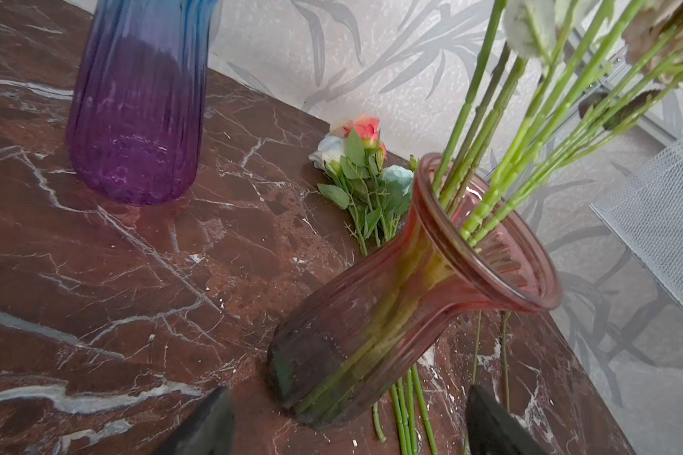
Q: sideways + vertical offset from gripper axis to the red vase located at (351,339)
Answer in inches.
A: 0.2 inches right, 2.6 inches down
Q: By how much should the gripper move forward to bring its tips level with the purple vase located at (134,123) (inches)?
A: approx. 7.5 inches
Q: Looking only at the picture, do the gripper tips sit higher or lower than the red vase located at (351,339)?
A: lower
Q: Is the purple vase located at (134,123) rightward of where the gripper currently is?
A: no
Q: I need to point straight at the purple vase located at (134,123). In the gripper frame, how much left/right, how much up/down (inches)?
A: 6.5 inches left, 2.0 inches up
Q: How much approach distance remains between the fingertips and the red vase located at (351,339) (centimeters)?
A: approx. 9.1 centimeters
